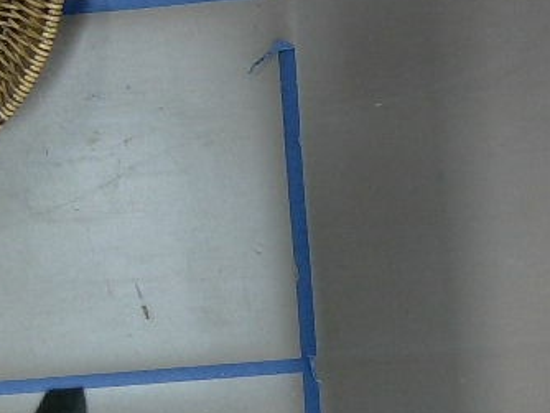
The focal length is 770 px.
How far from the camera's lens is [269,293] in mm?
496

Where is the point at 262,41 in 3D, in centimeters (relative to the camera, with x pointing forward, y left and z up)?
(44.6, 0.7, 9.6)

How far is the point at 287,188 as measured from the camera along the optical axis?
0.474 m

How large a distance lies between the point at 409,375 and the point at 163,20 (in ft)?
0.910

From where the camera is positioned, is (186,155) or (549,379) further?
(549,379)

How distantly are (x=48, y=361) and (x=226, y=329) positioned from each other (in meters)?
0.119

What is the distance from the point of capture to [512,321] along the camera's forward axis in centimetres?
50.5

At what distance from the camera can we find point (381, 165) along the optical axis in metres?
0.471

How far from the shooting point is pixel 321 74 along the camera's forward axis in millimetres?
452

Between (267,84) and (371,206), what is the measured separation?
100 mm

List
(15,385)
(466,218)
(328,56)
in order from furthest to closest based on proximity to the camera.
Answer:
(15,385)
(466,218)
(328,56)

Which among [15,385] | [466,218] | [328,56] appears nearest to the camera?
[328,56]

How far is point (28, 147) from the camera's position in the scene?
46.3 cm

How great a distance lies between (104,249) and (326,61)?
0.594 feet

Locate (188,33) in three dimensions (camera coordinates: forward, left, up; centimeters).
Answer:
(44.3, 5.0, 10.1)

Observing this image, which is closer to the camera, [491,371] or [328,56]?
[328,56]

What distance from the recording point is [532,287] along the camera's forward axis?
49.7 centimetres

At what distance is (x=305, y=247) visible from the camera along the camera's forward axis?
48.6 cm

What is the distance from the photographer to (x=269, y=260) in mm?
489

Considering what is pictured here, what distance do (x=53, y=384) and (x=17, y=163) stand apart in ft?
0.496

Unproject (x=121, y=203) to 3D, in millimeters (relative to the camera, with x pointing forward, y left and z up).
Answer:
(475, 95, 2)

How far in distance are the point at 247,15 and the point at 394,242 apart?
0.167 meters

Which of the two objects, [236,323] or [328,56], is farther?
[236,323]
